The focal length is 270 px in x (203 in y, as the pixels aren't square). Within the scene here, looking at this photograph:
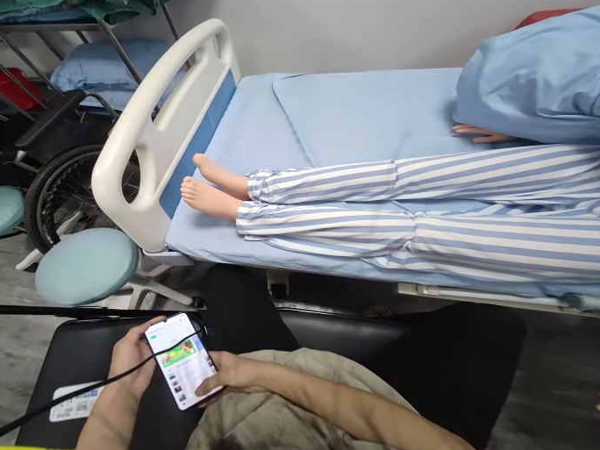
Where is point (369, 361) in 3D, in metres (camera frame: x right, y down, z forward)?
(0.126, 0.348, 0.583)

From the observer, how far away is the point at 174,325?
0.441 meters

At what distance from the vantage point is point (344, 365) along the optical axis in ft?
1.625

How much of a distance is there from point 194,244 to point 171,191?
176 mm

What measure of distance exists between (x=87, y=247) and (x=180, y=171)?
407 mm

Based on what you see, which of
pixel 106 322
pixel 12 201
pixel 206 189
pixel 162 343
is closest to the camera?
pixel 162 343

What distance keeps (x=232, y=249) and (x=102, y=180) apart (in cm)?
31.1

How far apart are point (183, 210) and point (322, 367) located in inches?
19.44

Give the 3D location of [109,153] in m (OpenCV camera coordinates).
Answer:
(-0.325, -0.160, 0.408)

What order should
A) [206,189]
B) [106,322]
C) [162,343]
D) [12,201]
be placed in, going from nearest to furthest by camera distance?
[162,343], [206,189], [106,322], [12,201]

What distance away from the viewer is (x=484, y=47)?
0.650 m

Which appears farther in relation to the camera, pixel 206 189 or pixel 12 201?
pixel 12 201

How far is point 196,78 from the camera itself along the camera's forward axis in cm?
63.0

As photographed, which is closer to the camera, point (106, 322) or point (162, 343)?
point (162, 343)

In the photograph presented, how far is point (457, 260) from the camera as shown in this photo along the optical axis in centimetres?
55.4

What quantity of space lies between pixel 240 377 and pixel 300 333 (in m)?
0.221

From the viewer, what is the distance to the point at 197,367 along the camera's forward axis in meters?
0.427

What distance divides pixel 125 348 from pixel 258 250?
1.058ft

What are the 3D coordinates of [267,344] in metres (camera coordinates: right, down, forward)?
(-0.103, 0.457, 0.816)

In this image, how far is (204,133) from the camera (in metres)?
0.725

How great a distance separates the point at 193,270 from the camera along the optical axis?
1082 millimetres

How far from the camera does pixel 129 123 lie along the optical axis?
430mm
